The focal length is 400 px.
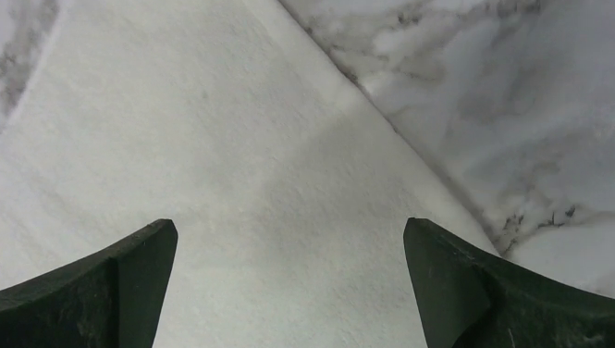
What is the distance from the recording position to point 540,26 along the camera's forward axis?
0.142m

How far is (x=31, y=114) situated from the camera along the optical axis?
0.290 metres

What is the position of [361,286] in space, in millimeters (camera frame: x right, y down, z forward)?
(29, 60, 213)

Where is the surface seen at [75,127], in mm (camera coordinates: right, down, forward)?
(-159, -32, 273)

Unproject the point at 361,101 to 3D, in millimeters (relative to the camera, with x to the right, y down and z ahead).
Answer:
(24, -32, 180)

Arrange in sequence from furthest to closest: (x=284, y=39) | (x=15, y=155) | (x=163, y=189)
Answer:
(x=15, y=155) → (x=163, y=189) → (x=284, y=39)

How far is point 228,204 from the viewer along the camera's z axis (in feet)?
0.770

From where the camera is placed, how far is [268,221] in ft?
0.740

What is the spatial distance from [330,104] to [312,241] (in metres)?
0.075

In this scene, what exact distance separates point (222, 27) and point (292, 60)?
0.042 m

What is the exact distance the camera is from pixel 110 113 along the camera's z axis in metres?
0.253

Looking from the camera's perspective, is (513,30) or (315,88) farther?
(315,88)

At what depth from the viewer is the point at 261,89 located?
0.658 ft

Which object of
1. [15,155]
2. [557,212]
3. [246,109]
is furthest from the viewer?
[15,155]

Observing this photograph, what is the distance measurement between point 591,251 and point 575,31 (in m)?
0.085

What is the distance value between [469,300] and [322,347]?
166mm

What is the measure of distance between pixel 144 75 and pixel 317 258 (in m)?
0.144

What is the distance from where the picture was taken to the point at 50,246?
1.112 feet

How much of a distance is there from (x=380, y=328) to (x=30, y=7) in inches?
11.41

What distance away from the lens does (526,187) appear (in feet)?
0.529

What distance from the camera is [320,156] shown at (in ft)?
0.651

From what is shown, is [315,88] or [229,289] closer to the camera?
[315,88]
